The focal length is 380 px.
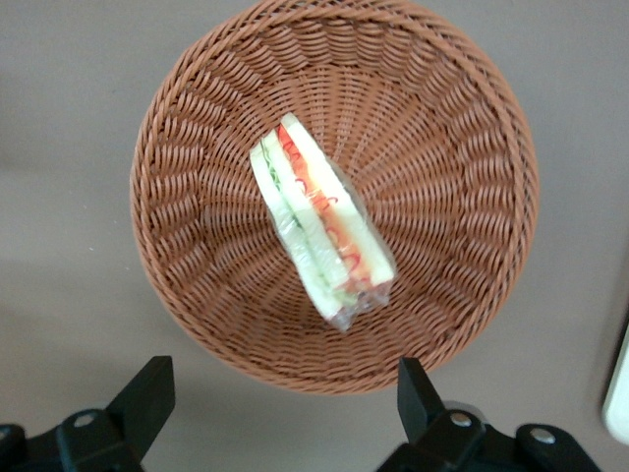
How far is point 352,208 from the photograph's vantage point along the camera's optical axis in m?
0.228

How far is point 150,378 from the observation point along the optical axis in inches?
5.04

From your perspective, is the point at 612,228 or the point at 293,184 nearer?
the point at 293,184

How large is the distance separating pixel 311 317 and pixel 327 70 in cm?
20.4

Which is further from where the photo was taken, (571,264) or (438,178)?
(571,264)

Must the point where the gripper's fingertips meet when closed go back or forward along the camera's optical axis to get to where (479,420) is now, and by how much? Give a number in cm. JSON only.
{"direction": "back", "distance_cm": 5.8}

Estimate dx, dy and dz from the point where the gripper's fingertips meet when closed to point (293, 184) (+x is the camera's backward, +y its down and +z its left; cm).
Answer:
(-8.7, -9.0, 0.3)

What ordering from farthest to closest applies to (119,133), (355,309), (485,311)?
1. (119,133)
2. (485,311)
3. (355,309)

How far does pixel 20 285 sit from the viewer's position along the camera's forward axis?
0.355m

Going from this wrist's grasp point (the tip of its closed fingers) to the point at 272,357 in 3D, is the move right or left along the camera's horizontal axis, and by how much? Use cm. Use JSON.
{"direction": "left", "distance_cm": 2.5}

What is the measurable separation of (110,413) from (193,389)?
0.286m

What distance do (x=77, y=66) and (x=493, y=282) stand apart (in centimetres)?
36.9

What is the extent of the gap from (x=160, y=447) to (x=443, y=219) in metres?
0.361

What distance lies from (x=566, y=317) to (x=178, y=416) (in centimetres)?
38.3

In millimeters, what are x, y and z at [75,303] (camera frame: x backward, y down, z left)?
(-357, 59, 228)

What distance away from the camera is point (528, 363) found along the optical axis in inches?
13.97

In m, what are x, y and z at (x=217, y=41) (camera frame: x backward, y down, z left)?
(-0.252, -0.132, 0.066)

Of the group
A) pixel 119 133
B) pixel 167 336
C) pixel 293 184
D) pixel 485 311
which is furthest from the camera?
pixel 167 336

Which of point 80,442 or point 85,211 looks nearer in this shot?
point 80,442

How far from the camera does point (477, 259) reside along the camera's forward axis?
296mm

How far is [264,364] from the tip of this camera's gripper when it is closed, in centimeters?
15.9

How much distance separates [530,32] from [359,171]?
0.167m

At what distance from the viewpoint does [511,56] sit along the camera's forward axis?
29.4 cm

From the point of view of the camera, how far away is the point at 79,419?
103 mm

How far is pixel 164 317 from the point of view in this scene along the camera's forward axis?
357 mm

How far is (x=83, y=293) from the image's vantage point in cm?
35.4

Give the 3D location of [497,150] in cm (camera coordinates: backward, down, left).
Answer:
(-26.6, -6.3, -12.7)
